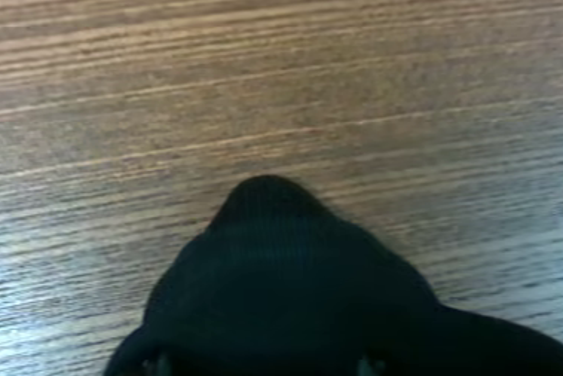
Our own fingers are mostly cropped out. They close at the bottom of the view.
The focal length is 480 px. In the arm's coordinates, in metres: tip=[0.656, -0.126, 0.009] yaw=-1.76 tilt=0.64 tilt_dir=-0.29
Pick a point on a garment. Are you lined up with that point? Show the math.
Garment: at (288, 305)
Spot straight below the gripper: (261, 367)
Gap right in the picture ≈ 0.005 m
Gap up in the picture ≈ 0.012 m
Picture right, in the arm's axes = (cos(yaw), sin(yaw)) = (cos(-1.76), sin(-1.76)) = (-0.188, -0.982)
Picture up, in the arm's axes = (-sin(yaw), cos(yaw)) = (0.982, -0.188)
Move = gap right × picture right + gap up × picture up = 0.005 × (-0.188, -0.982) + 0.012 × (0.982, -0.188) = (0.011, -0.007) m
Target = tip + move = (0.656, -0.126) + (0.011, -0.007) = (0.667, -0.133) m
Distance to move = √(0.011² + (-0.007)²) = 0.013 m
Lined up (within 0.02 m)? 0.013 < 0.02, so yes
